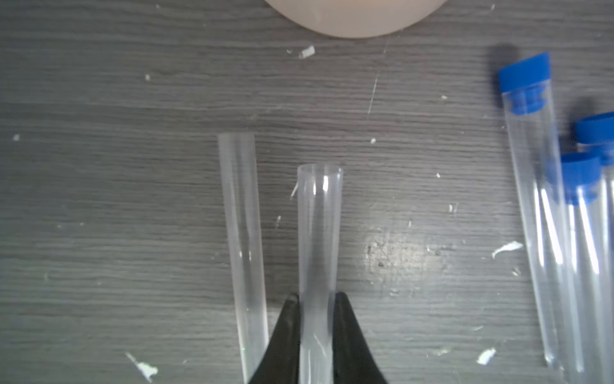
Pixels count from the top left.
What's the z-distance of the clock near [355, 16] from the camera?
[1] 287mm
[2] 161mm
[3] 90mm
3
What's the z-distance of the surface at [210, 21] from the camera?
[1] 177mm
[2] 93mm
2
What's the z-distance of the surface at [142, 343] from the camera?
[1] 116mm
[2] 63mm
1
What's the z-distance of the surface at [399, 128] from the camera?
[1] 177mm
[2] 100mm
2
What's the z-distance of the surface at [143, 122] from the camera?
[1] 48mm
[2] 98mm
2
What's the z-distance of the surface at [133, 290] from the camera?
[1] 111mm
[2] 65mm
1
